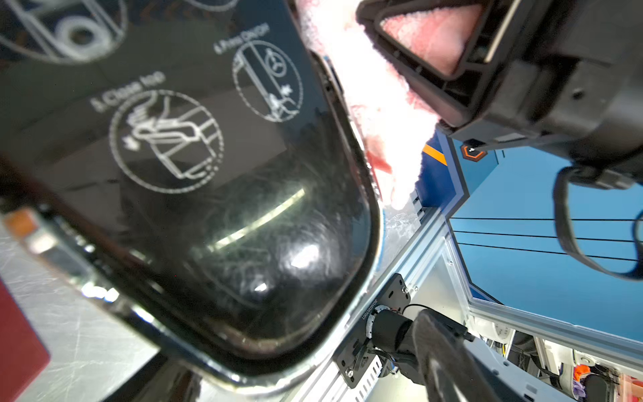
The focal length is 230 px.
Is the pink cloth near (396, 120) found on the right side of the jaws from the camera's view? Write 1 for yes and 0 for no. 1
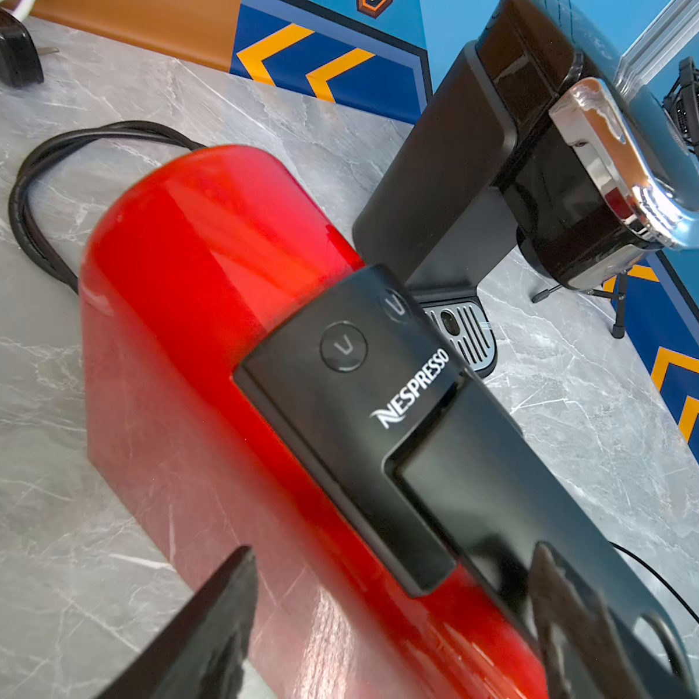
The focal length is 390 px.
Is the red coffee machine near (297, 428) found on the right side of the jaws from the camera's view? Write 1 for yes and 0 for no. 0
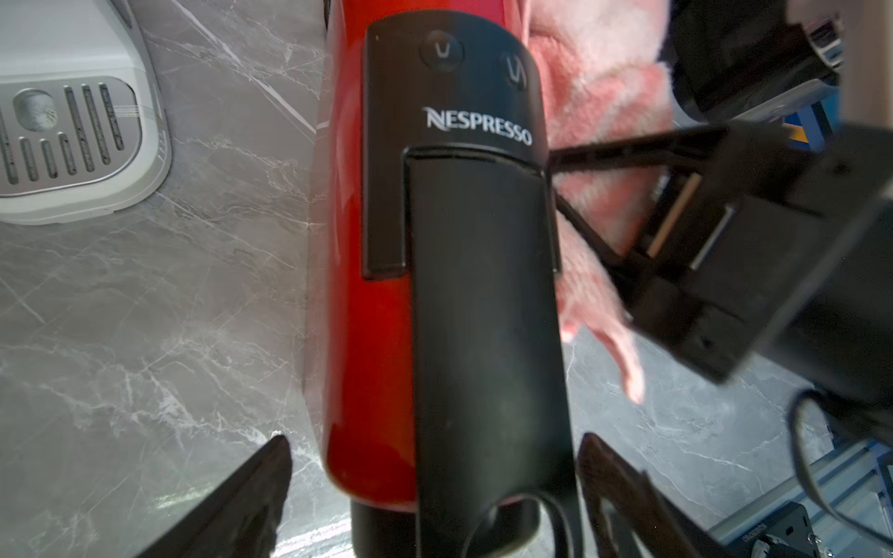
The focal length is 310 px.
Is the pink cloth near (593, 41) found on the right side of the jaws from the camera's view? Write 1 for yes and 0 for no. 1
